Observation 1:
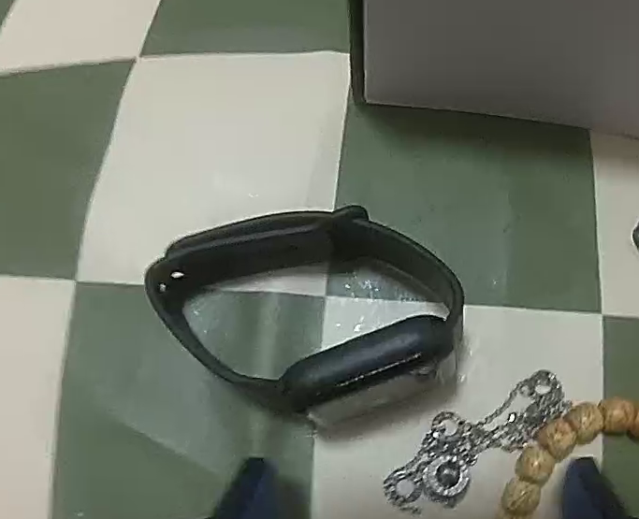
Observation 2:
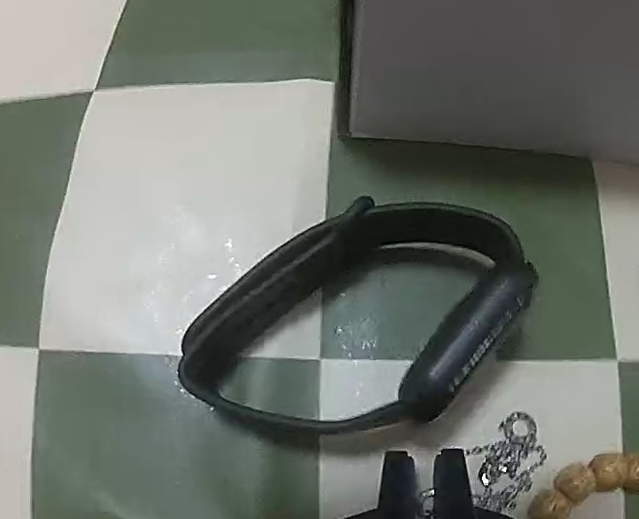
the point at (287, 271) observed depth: 126 millimeters
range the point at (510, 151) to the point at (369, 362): 72 millimeters
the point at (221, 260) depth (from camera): 146 millimeters
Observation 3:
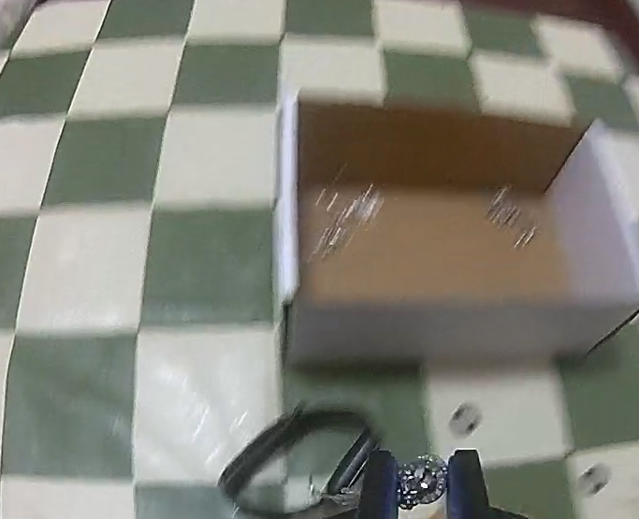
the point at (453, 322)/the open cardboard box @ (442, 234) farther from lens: the open cardboard box @ (442, 234)
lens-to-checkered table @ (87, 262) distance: 317 millimeters
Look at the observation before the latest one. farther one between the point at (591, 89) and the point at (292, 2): the point at (292, 2)
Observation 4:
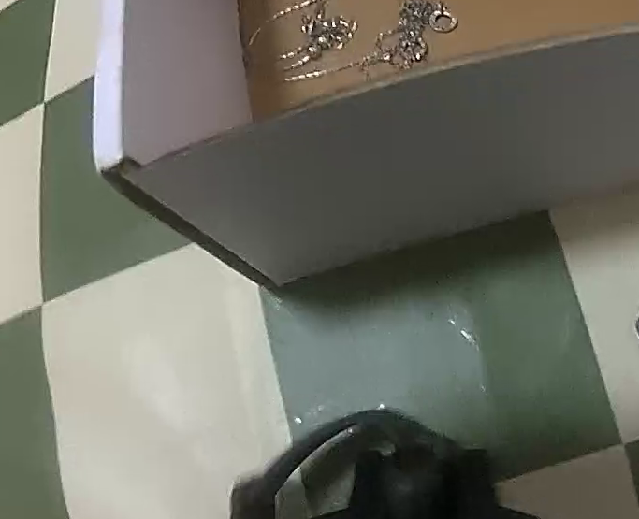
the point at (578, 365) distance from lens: 123 millimeters
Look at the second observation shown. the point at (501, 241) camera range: 119 millimeters
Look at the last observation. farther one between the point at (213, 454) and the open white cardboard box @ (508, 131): the point at (213, 454)
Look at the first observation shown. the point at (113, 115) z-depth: 180 millimeters
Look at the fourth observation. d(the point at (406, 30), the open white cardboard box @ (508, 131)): 79 millimeters
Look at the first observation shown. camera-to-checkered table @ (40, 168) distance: 176 millimeters
